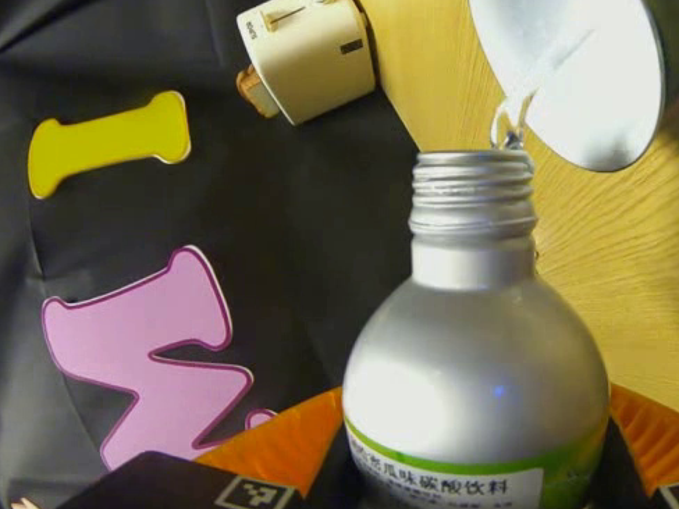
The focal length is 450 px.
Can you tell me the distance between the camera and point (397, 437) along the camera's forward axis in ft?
0.288

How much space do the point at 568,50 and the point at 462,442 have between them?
0.381 ft

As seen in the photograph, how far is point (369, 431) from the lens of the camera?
94 mm

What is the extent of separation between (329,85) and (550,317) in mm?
612

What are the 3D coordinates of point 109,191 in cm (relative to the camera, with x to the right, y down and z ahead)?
(-37.4, -9.0, 63.7)

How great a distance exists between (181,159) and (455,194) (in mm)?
649

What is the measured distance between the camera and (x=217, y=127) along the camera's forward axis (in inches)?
26.58

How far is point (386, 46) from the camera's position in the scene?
504 mm

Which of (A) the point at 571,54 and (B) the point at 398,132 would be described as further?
(B) the point at 398,132

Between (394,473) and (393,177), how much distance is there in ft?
1.849

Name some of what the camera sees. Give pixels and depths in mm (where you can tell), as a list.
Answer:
- teacup (583, 35): 89 mm
- silver water bottle (475, 369)

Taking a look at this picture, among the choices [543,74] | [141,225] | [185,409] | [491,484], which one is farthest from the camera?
[141,225]

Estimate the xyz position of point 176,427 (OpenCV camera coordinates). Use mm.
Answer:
(-222, 251, 503)

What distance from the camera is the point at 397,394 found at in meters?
0.089

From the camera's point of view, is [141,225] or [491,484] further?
[141,225]

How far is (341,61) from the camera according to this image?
573 mm

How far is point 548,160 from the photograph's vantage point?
0.261 m

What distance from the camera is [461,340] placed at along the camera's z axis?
0.085 meters
